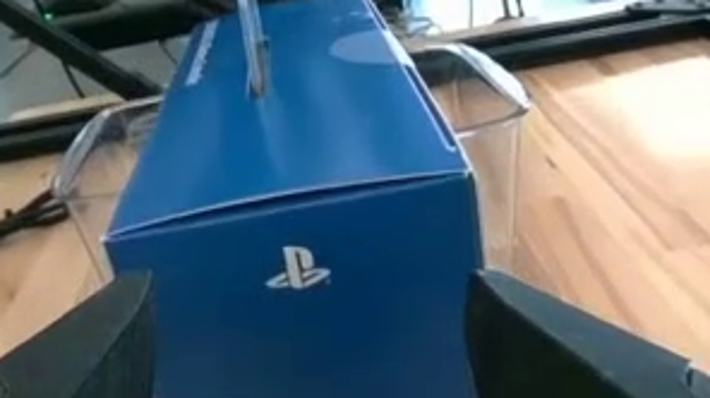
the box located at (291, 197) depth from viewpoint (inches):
5.1
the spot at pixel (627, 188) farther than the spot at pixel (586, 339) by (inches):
16.5
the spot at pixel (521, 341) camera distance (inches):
3.7
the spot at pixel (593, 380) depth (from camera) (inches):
3.1
